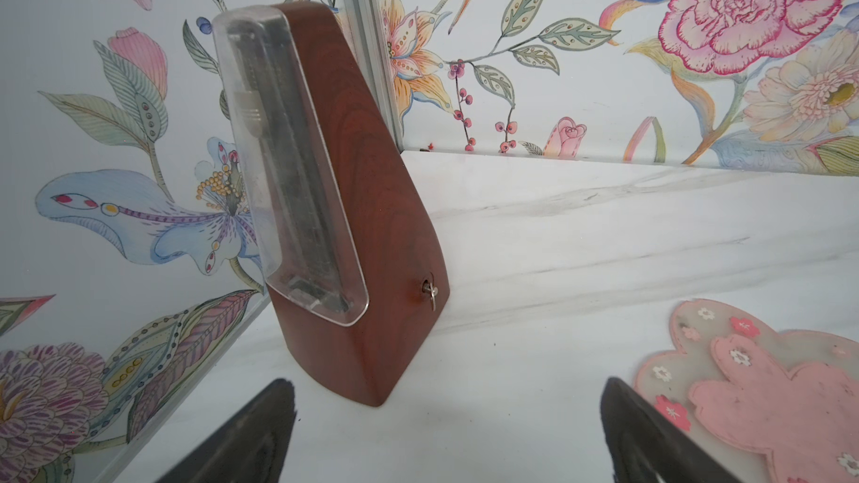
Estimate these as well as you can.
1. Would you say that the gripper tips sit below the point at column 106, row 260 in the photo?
Yes
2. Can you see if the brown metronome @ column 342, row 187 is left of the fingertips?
Yes
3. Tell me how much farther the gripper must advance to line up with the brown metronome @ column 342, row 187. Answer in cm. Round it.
8 cm
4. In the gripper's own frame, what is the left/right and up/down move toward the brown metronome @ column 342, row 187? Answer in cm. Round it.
5 cm left, then 3 cm up
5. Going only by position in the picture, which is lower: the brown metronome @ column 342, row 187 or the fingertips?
The fingertips
